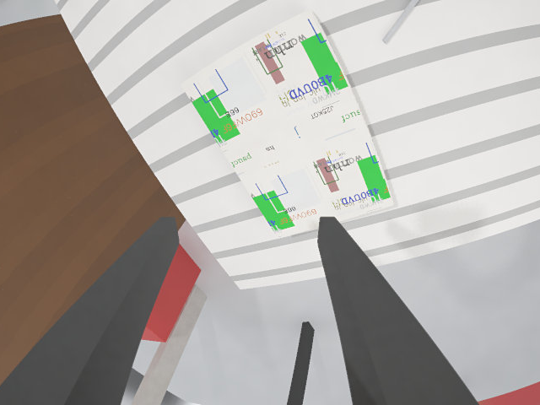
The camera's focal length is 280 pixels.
- Is the book near 292,127 further back in the scene than pixel 459,315?
- No.
- Need depth of pixel 122,177 from the camera. (Unit: centimetres)
- 64.6 centimetres.
- Checking: how far is pixel 508,338 from my camera right now, in centimetres?
- 150.7 centimetres.
- Please report the distance between the lens and pixel 13,355. (Unit: centimetres)
- 28.8 centimetres.
- Distance of pixel 526,205 from the lens, in centimetres?
- 24.3 centimetres.
- Compared with pixel 211,162, is pixel 354,142 farther from the camera?
- No.
